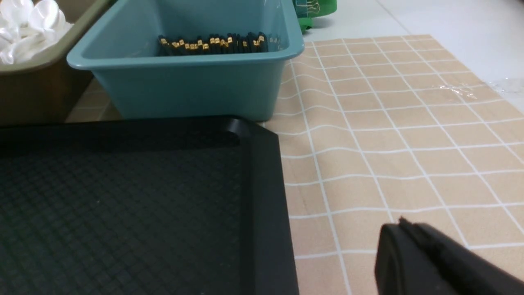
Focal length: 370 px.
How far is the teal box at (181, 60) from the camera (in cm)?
34.3
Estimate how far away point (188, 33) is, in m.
0.57
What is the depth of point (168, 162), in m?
0.36
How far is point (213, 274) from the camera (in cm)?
26.0
